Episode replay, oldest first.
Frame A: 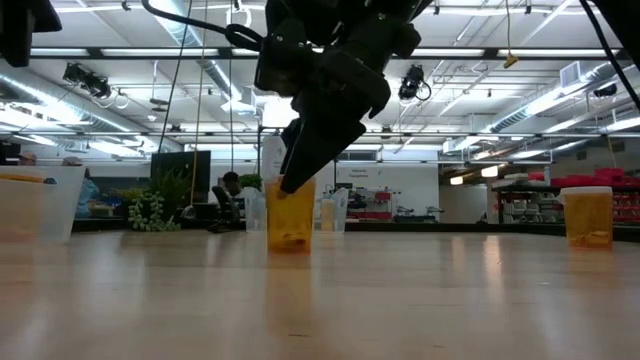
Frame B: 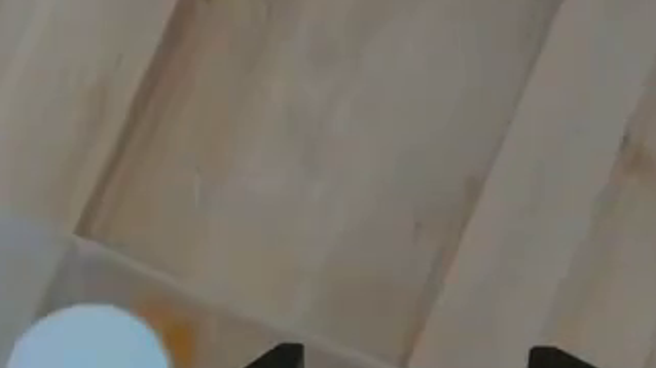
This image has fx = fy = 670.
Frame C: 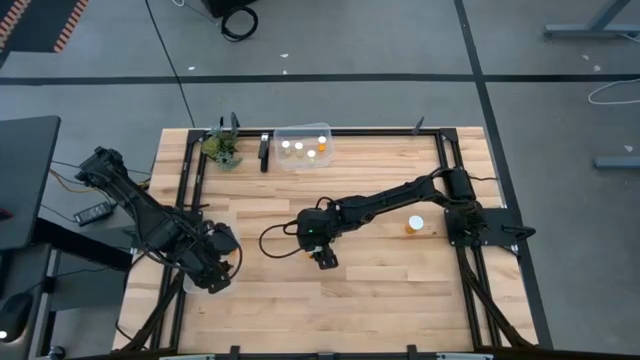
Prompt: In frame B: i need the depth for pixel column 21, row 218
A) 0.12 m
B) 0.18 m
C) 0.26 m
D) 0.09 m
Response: C

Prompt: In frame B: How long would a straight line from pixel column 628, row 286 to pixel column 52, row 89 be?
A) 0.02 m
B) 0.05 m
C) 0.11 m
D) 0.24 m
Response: D

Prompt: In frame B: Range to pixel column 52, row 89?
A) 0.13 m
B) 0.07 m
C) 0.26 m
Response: C

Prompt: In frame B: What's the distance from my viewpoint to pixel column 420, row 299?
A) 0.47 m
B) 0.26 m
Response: B

